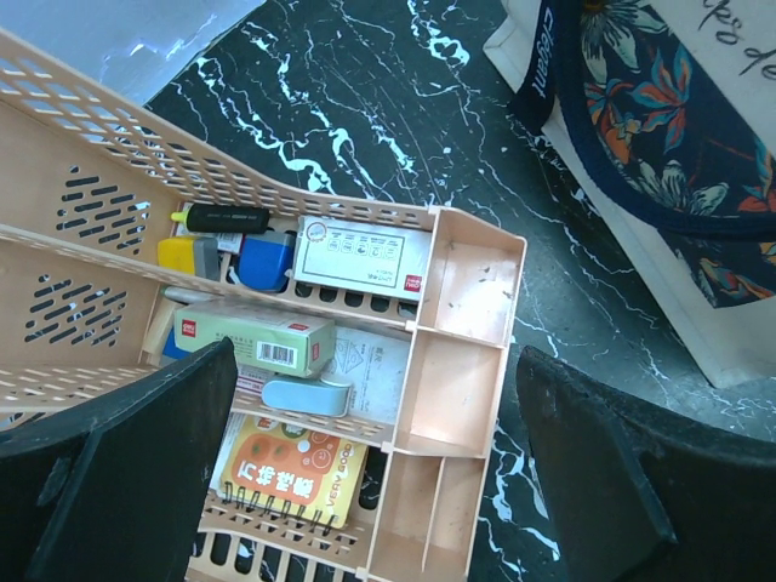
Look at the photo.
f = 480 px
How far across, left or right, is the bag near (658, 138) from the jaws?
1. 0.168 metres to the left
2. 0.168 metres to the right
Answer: 2. 0.168 metres to the right
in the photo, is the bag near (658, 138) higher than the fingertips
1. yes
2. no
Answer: 1. yes
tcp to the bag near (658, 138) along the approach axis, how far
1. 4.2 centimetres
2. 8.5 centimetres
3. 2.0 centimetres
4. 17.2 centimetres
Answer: 4. 17.2 centimetres
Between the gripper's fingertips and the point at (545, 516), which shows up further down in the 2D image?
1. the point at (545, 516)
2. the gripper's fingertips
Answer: 1. the point at (545, 516)
